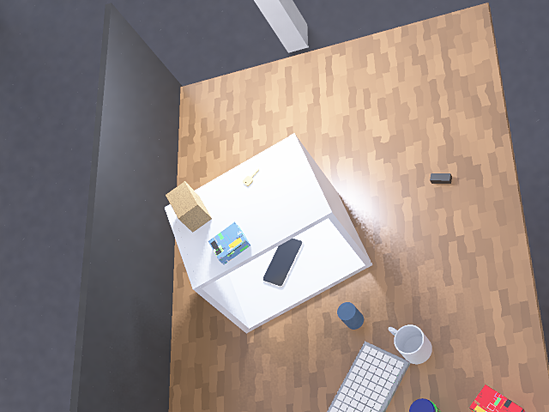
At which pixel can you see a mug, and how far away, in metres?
(412,343), 2.368 metres

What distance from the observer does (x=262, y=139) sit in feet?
9.330

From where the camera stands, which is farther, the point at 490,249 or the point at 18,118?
the point at 18,118

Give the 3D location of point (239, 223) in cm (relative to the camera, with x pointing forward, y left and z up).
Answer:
(235.1, 8.4, -4.3)

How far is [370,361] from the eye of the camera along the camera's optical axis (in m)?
2.376

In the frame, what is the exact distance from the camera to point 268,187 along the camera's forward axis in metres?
2.366

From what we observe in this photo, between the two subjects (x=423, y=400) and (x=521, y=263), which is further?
(x=521, y=263)

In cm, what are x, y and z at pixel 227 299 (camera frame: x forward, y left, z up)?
(250.6, 12.1, -24.1)

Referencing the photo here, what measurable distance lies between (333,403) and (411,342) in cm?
24.2

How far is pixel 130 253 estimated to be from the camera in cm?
254.0

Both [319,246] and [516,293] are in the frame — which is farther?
[319,246]

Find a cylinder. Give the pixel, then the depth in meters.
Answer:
(350, 315), 2.398 meters

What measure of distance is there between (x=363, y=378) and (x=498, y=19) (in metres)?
1.861

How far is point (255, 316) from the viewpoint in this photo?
2.563 metres

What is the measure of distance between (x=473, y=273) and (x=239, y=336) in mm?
636

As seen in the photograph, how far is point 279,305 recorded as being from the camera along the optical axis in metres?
2.550

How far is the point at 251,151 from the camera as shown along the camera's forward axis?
284.0 centimetres

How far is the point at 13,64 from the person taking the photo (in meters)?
4.701

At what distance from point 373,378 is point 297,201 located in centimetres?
46.9
